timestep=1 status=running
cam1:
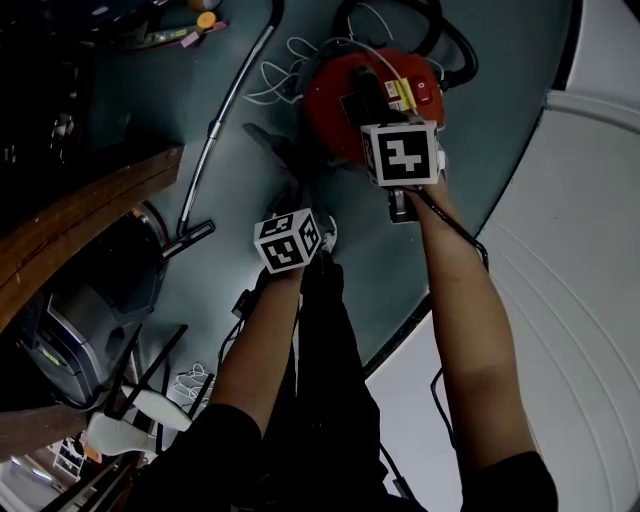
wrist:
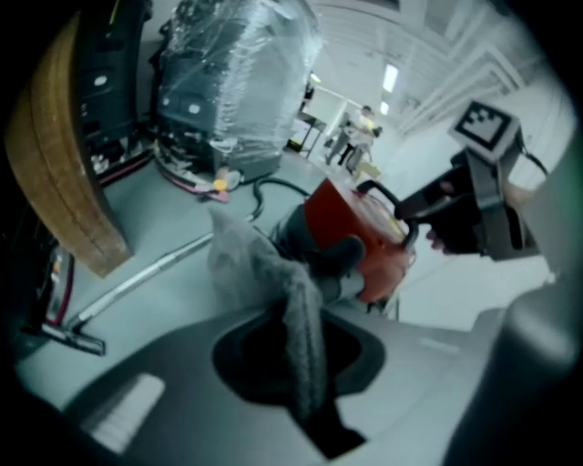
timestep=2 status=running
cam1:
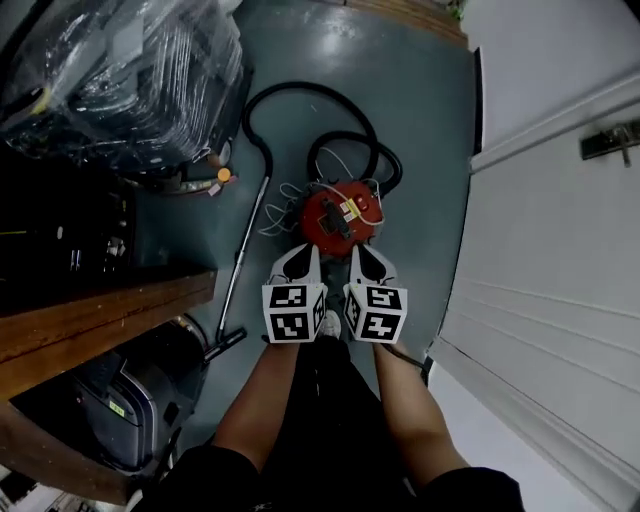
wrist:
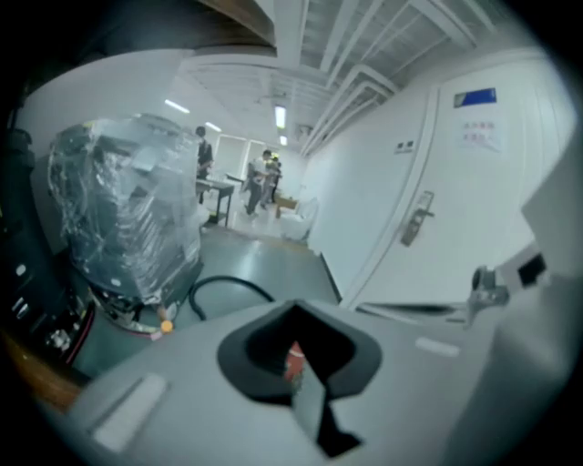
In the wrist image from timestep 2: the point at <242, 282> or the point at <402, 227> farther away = The point at <242, 282>
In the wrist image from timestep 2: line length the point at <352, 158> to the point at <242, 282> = 79.1 inches
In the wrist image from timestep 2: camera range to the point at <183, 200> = 23.9 inches
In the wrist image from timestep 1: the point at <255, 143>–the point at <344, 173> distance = 129.8 inches
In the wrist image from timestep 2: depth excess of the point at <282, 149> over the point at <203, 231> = 133.9 inches
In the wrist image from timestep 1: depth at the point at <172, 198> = 20.1 inches
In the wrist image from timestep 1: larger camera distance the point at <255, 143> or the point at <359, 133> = The point at <359, 133>
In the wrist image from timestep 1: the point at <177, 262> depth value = 14.8 inches
